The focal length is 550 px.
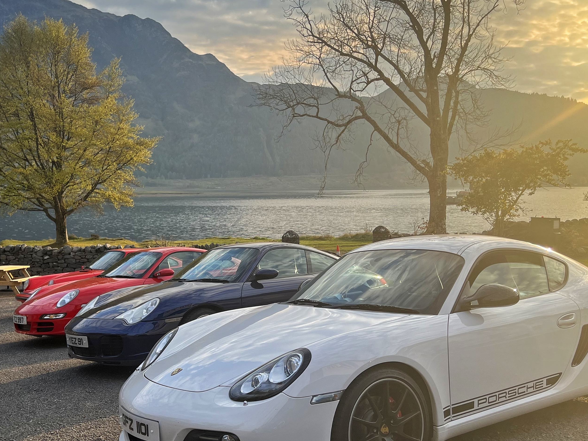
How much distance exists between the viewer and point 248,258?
738 cm

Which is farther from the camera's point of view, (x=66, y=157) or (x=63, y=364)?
(x=66, y=157)

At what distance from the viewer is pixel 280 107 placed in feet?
85.9

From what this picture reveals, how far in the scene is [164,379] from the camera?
3.50 metres

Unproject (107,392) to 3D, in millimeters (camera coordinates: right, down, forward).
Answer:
(-2048, 1883, 5822)

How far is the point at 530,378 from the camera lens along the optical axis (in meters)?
4.17

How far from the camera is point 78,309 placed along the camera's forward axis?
8366 millimetres

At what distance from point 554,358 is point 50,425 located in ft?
13.8

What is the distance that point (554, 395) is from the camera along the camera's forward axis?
4.34 metres

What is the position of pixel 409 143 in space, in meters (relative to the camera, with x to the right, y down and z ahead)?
(5.49, -3.72, 27.41)

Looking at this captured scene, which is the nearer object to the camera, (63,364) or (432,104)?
(63,364)

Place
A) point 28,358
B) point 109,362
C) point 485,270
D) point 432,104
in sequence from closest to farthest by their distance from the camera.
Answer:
point 485,270 → point 109,362 → point 28,358 → point 432,104

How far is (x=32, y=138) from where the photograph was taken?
2824 centimetres

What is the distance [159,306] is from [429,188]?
66.9 ft

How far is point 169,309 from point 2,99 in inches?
1079

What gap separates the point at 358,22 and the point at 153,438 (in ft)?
80.9

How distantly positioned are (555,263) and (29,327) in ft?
23.8

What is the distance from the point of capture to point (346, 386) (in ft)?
10.4

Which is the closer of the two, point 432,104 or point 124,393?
point 124,393

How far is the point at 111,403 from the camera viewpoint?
5394 mm

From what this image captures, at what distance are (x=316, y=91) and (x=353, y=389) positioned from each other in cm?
2443

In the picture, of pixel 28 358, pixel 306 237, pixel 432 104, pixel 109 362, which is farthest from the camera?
pixel 306 237

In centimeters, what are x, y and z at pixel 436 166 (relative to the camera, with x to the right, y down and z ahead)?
(604, -227, 2434)
